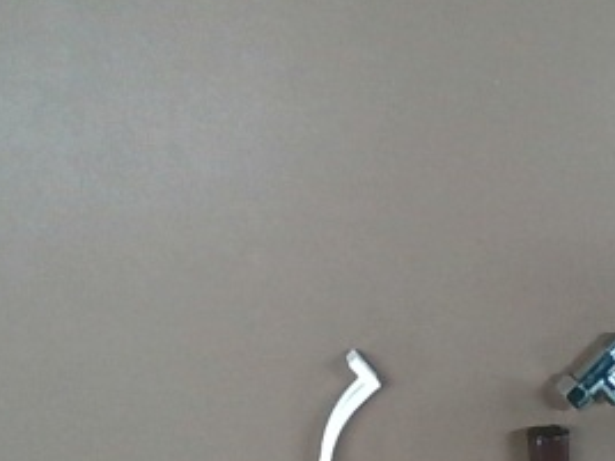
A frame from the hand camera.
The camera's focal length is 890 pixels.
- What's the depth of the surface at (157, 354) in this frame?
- Its depth is about 61.8 cm.
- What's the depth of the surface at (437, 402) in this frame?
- Its depth is about 60.5 cm.
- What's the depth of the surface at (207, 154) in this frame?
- Its depth is about 60.7 cm.
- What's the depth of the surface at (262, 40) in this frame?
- Its depth is about 59.9 cm.
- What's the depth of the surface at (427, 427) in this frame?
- Its depth is about 60.6 cm.
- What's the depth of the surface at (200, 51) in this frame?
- Its depth is about 60.3 cm.
